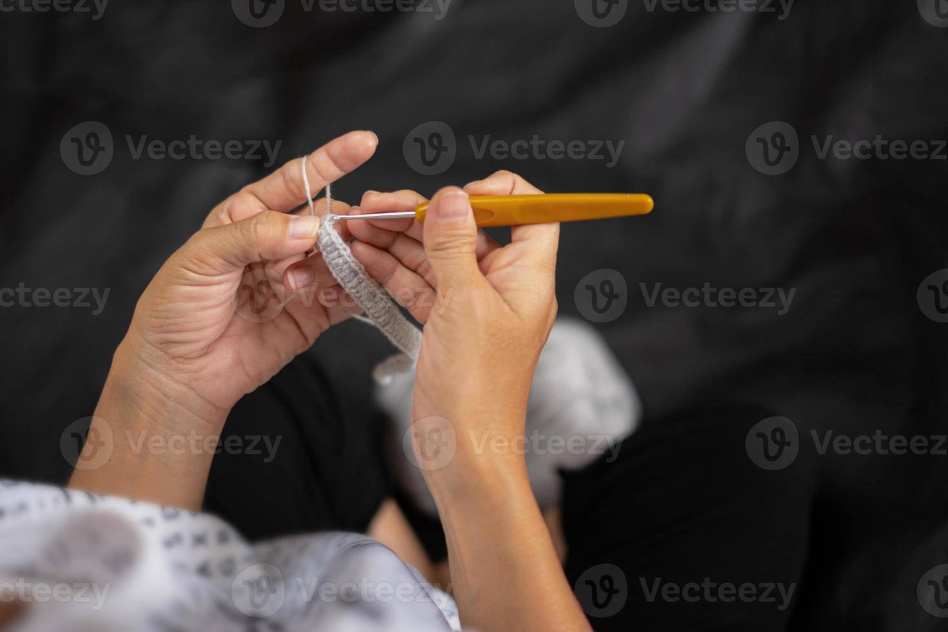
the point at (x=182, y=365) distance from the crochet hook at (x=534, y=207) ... 176 mm.
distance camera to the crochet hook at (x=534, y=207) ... 426 mm.
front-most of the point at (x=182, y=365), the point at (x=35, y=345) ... The point at (x=182, y=365).
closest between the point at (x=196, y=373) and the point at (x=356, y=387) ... The point at (x=196, y=373).
